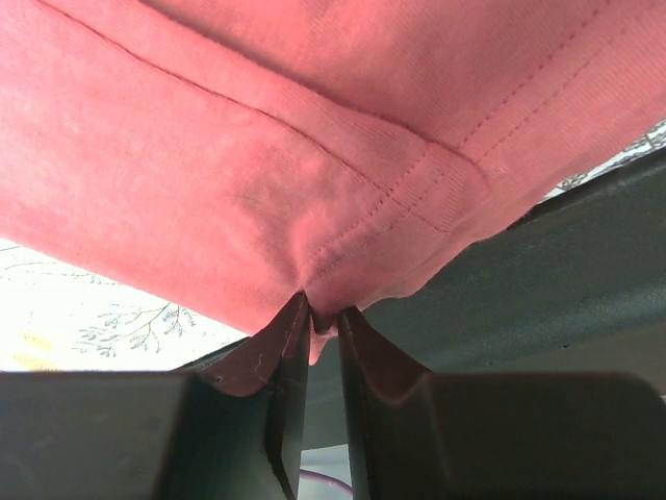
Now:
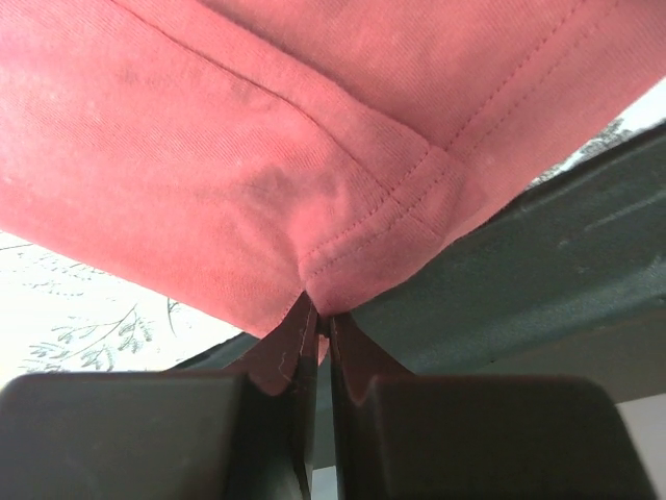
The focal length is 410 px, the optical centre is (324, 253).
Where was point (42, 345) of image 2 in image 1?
[90, 329]
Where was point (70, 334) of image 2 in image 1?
[116, 320]
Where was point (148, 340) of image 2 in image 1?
[193, 325]
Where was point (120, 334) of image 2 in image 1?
[164, 320]
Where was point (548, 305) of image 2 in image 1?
[640, 288]
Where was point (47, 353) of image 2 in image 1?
[97, 336]
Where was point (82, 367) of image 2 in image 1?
[131, 348]
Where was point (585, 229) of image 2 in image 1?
out of view
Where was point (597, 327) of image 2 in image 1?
out of view
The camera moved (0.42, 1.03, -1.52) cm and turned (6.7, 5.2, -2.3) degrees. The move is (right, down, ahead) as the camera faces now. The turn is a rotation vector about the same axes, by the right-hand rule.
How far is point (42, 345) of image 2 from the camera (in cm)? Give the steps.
Same point in image 1: (90, 329)
Lens distortion: small
Corrected for the turn = (90, 329) rotated by (-6.7, -5.2, 2.3) degrees = (26, 375)
Disparity in y = 375 - 345 = 30 px
Pixels from centre = 375 - 253 = 122 px
Depth = (focal length * move down - pixels from centre * move ahead) / disparity = (410 * 1.03 - 122 * (-1.52)) / 30 = (422.3 - (-185.44)) / 30 = 607.74 / 30 = 20.3 cm
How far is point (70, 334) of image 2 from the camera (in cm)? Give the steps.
Same point in image 1: (116, 320)
Lens distortion: small
Corrected for the turn = (116, 320) rotated by (-6.7, -5.2, 2.3) degrees = (57, 366)
Disparity in y = 366 - 334 = 32 px
Pixels from centre = 366 - 253 = 113 px
Depth = (focal length * move down - pixels from centre * move ahead) / disparity = (410 * 1.03 - 113 * (-1.52)) / 32 = (422.3 - (-171.76)) / 32 = 594.06 / 32 = 18.6 cm
